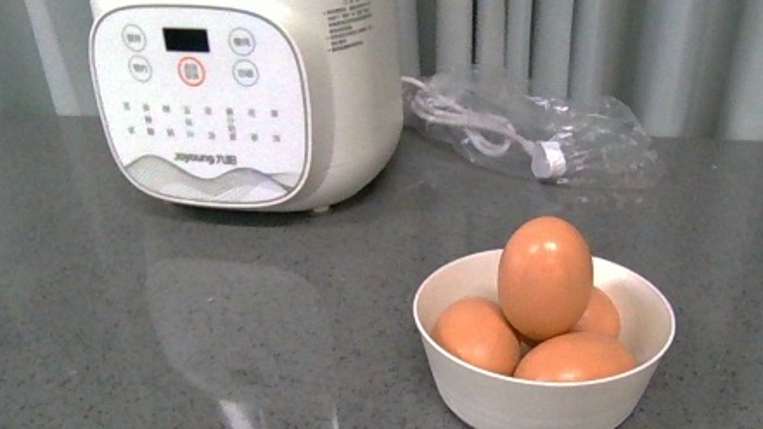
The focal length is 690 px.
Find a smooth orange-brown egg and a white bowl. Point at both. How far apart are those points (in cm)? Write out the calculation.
Smooth orange-brown egg: pixel (578, 355), depth ~ 29.0 cm
White bowl: pixel (530, 414), depth ~ 28.2 cm
Gap in the image plane ~ 3.2 cm
Depth gap = 29.0 - 28.2 = 0.8 cm
Distance = sqrt(gap in the image plane**2 + depth gap**2) = sqrt(3.2**2 + 0.8**2) = 3.3 cm
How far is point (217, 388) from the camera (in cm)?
33.8
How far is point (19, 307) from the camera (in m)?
0.405
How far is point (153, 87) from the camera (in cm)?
44.4
